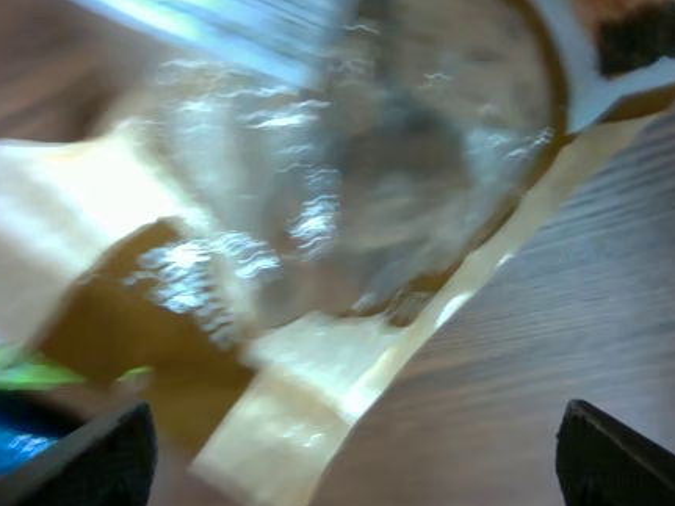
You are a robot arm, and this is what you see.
**Question:** Does the point at (x=57, y=101) appear deeper in the image than the point at (x=415, y=124)?
**Answer:** Yes.

**Question:** Can you tell me which is farther away, the point at (x=580, y=207) or the point at (x=116, y=473)?
**Answer:** point at (x=580, y=207)

**Question:** Given the point at (x=177, y=85) and the point at (x=229, y=249), return the one closer to the camera.
**Answer:** point at (x=177, y=85)

**Question:** How far is the point at (x=83, y=414) from where the picture was taken (inches)? Digits only.
**Answer:** 13.1

